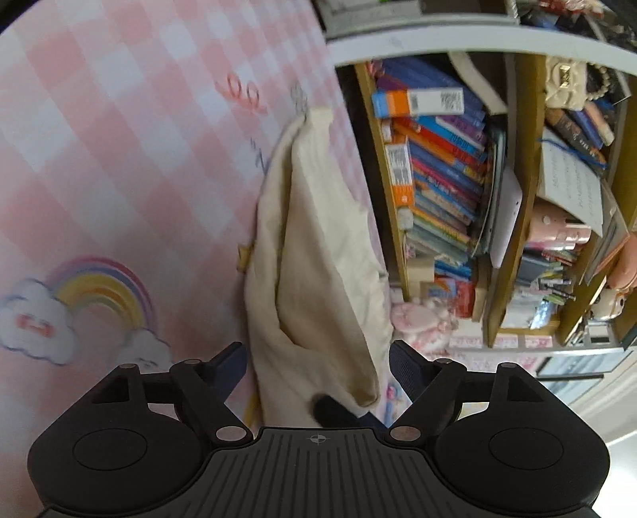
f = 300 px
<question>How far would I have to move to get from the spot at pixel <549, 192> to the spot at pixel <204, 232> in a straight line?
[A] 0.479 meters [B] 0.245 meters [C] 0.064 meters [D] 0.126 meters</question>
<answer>A</answer>
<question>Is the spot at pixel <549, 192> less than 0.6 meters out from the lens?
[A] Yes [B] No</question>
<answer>A</answer>
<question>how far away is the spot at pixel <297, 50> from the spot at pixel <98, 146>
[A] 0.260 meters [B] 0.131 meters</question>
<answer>A</answer>
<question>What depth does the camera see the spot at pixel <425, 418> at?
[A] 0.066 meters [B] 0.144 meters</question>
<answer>A</answer>
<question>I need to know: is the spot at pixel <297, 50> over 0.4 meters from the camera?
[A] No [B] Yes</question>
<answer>A</answer>
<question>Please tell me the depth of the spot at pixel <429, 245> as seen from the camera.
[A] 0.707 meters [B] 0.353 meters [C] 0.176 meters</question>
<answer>A</answer>
